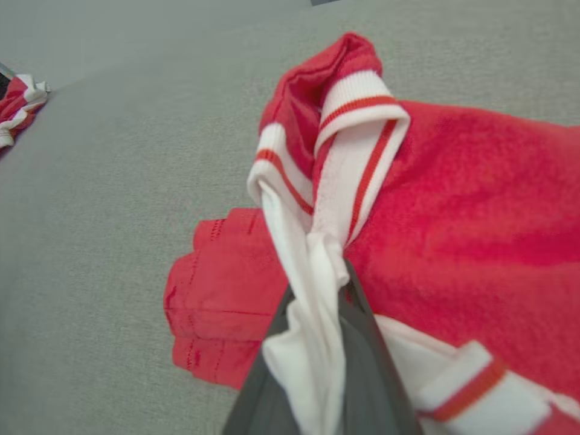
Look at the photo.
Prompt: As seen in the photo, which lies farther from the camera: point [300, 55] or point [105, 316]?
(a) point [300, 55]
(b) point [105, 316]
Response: a

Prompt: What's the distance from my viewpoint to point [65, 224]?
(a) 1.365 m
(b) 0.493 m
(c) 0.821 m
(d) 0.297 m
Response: d

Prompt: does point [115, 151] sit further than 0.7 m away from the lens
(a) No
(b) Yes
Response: a

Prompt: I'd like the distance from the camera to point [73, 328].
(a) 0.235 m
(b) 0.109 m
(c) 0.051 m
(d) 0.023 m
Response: a

